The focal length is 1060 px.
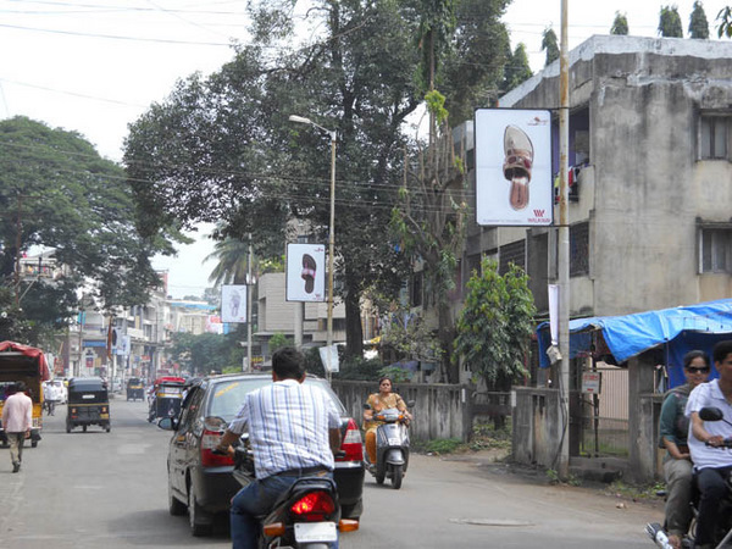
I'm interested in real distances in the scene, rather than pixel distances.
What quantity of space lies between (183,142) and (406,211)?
12.2 m

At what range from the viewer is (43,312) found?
2419 inches

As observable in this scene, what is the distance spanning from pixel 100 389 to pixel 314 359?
466 inches

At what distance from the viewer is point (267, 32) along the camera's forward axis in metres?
41.2

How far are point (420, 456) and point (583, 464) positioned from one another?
25.7 feet

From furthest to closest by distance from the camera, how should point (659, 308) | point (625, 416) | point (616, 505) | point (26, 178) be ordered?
point (26, 178)
point (659, 308)
point (625, 416)
point (616, 505)

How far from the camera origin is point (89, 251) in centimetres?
5950

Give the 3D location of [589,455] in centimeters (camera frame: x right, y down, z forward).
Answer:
(421, 340, 1992)

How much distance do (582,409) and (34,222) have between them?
45.3m

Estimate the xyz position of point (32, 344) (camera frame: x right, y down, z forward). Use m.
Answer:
(-18.13, 3.81, 57.59)

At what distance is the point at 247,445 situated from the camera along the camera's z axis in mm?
7590

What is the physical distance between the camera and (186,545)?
34.9 ft

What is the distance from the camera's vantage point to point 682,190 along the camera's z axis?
2847cm

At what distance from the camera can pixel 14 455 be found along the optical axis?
2067 cm

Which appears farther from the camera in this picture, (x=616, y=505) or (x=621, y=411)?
(x=621, y=411)

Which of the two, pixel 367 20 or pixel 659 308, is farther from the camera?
pixel 367 20

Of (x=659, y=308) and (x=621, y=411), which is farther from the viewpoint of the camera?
(x=659, y=308)

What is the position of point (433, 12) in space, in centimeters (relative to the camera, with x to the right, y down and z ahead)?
(218, -844, 3419)

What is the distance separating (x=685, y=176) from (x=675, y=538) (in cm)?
2198

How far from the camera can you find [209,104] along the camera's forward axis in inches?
1636

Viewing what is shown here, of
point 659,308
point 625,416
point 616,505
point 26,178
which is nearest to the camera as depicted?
point 616,505

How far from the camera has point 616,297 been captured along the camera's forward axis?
28.2 m

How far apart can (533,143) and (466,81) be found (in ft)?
75.6
